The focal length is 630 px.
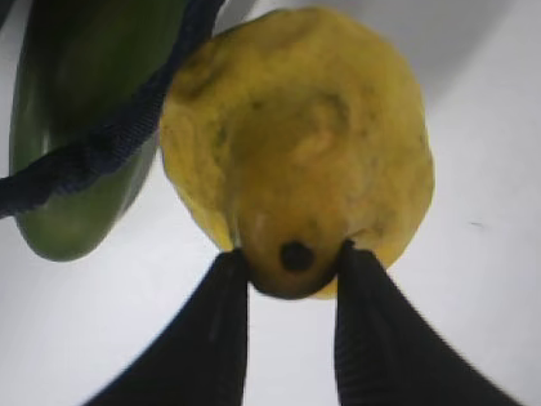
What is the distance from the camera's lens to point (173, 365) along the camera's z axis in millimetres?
82

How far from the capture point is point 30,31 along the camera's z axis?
20.2 cm

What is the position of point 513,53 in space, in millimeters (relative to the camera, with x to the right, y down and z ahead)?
(86, -53, 219)

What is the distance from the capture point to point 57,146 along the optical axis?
0.677 ft

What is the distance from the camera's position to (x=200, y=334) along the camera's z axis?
0.293 feet

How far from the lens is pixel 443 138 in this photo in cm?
23.2

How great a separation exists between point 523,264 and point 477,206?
30 mm

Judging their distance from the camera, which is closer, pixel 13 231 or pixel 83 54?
pixel 83 54

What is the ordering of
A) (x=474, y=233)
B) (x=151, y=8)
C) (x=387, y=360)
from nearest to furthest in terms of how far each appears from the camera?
(x=387, y=360) → (x=151, y=8) → (x=474, y=233)

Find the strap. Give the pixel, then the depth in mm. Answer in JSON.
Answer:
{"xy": [79, 168], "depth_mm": 196}

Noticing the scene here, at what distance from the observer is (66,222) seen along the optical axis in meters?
0.225

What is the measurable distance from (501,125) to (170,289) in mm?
146

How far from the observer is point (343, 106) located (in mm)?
127

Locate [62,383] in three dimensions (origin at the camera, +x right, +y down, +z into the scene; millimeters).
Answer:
(-90, 78, 287)

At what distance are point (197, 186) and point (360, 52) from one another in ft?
0.151

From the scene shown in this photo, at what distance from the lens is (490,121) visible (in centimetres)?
22.8

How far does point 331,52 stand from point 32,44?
0.113 metres

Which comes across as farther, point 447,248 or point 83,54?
point 447,248
